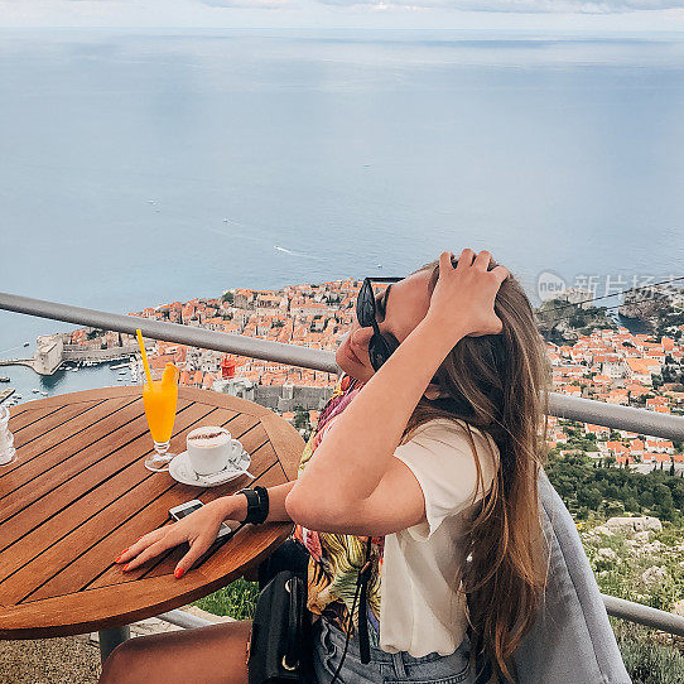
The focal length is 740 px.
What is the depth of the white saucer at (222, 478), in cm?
150.7
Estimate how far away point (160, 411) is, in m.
1.560
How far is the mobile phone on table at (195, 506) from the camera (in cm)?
136.7
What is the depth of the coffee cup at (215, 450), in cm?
149.4
